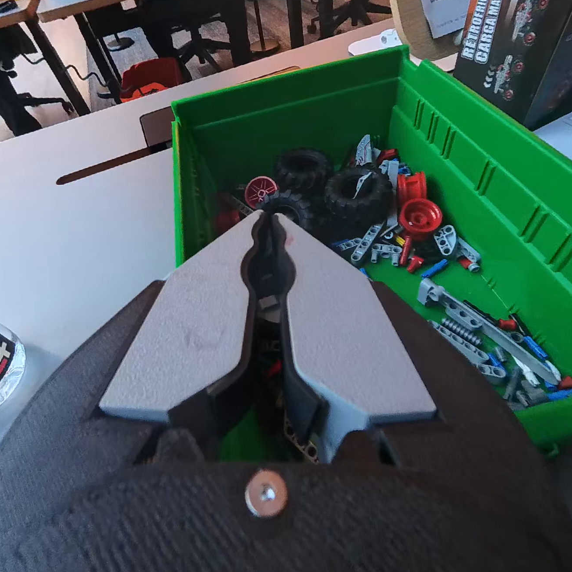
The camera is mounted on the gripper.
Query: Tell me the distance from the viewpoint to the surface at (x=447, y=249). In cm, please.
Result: 27.3
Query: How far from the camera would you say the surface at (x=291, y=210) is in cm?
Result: 27.7
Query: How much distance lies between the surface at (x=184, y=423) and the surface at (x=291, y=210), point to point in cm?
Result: 22.9
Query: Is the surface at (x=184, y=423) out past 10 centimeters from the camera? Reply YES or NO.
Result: NO
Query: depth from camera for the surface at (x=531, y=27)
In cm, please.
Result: 27.4
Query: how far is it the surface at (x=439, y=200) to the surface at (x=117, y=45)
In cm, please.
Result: 365.2
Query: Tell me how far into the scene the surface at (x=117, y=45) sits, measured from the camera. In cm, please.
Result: 281.6
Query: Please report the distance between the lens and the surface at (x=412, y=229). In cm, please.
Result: 27.3
